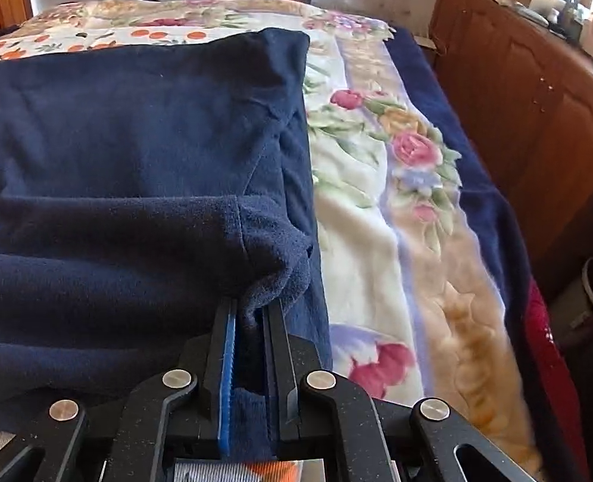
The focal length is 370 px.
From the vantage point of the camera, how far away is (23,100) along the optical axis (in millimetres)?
219

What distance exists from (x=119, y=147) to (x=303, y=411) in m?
0.187

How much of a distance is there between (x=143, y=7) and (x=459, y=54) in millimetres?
1393

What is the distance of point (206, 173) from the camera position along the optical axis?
0.627 feet

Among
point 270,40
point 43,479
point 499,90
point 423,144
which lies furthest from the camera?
point 499,90

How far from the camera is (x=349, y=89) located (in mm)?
783

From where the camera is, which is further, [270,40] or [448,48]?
[448,48]

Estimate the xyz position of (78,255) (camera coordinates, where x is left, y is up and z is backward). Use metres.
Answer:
(0.092, -0.007, -0.138)

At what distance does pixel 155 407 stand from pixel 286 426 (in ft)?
0.084

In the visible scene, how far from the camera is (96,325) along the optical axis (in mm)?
123

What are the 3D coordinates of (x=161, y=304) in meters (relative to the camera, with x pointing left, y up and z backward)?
(0.047, -0.023, -0.123)

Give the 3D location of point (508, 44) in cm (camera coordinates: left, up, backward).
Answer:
(-85.0, 72.5, -110.8)

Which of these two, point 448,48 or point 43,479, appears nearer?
point 43,479

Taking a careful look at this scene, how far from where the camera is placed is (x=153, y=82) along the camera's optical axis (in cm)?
24.1

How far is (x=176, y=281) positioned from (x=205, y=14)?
3.946 feet

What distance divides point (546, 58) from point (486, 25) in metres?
0.427

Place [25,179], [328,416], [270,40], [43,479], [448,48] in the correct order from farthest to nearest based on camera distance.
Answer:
[448,48] > [270,40] > [25,179] > [328,416] > [43,479]

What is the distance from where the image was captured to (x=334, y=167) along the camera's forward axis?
0.593m

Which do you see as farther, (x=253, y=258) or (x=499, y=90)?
(x=499, y=90)

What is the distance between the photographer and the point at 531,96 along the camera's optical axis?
3.367 feet

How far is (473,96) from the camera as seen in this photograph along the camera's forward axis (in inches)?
54.56

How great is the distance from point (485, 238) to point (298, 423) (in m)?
0.587

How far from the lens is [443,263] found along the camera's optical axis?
51.4 centimetres
